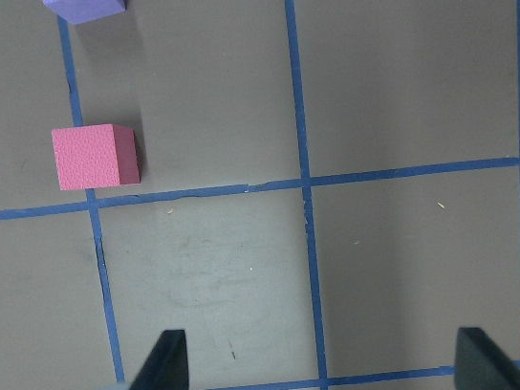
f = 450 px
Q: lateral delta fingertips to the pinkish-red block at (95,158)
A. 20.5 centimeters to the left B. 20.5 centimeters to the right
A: A. 20.5 centimeters to the left
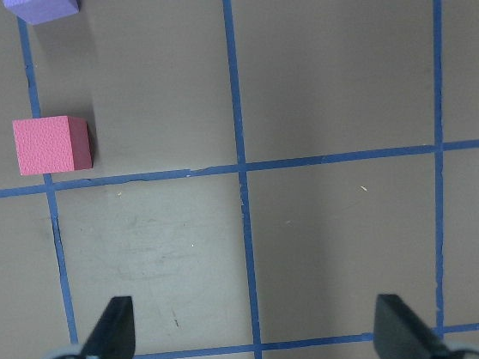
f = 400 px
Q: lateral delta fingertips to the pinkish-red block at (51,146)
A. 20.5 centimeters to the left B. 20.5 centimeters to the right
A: A. 20.5 centimeters to the left
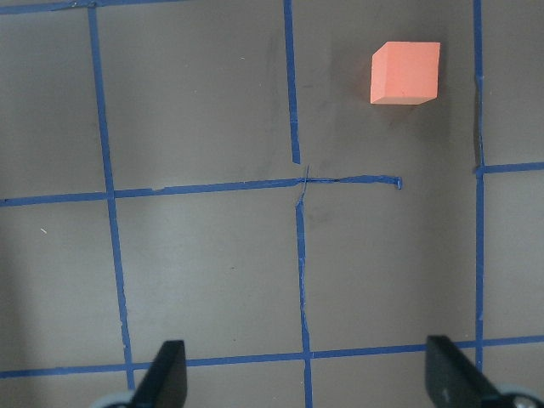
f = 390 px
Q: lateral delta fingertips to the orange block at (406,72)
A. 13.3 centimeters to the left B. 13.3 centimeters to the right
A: B. 13.3 centimeters to the right
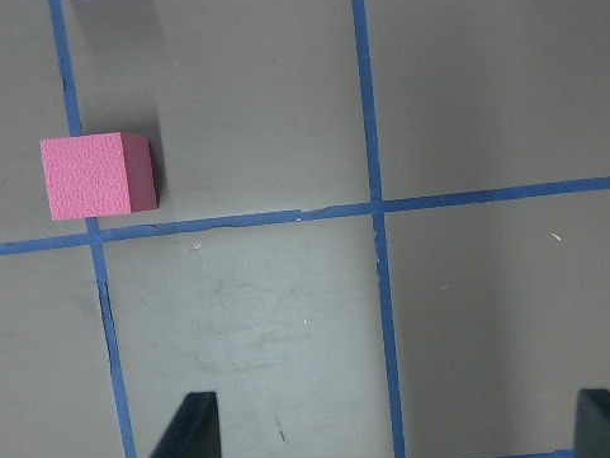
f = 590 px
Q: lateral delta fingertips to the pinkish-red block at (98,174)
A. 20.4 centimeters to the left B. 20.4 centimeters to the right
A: A. 20.4 centimeters to the left
